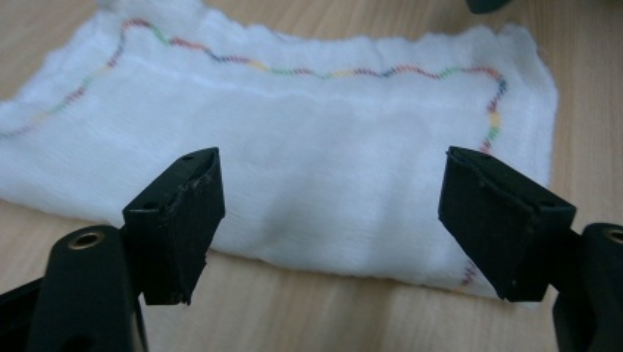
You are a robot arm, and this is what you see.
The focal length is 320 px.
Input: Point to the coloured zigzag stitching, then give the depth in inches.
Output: 307,71, 7.6 in
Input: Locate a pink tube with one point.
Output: I don't see any pink tube in this image.
